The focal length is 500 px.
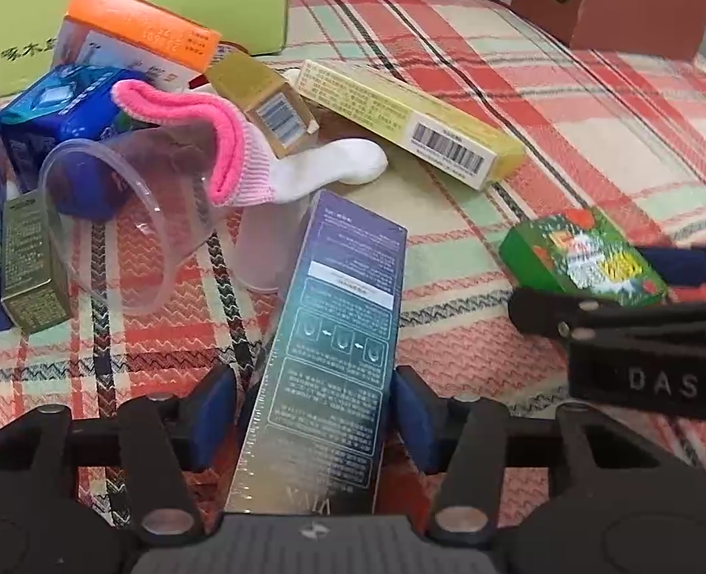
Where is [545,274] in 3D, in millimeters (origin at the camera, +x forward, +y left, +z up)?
(198, -81, 4)

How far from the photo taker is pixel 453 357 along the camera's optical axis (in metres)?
0.18

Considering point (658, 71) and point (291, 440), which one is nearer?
point (291, 440)

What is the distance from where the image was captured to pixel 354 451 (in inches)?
4.87

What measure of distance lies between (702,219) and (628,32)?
0.946ft

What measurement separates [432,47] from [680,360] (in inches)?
13.51

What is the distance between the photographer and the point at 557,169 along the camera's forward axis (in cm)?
28.5

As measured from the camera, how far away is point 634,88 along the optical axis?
40.0cm

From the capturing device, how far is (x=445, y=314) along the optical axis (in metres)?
0.20

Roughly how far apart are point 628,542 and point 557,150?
29.3cm

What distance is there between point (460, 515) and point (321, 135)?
0.22 m

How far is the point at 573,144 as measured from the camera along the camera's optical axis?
30.9 centimetres

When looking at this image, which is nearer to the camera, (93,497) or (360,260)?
(93,497)

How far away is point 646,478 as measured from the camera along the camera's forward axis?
2.61 inches

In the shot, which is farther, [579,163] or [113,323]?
[579,163]

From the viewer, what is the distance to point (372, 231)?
7.01 inches

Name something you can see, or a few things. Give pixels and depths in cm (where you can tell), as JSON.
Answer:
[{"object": "pink cuff", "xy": [241, 157], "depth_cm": 15.0}, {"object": "clear plastic cup", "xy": [127, 217]}, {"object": "dark teal-and-purple box", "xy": [341, 338], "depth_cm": 14.4}]

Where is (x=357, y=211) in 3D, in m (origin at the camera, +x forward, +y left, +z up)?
(0.181, -0.002, 0.027)
